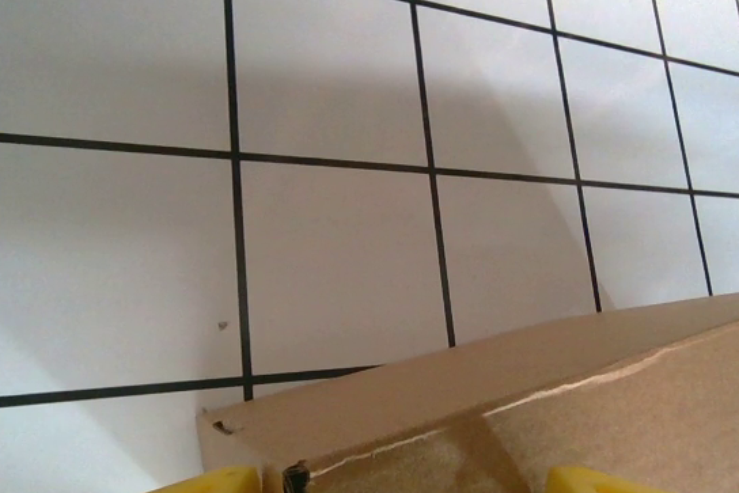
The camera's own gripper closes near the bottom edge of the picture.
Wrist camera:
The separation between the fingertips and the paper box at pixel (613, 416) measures 4 cm.
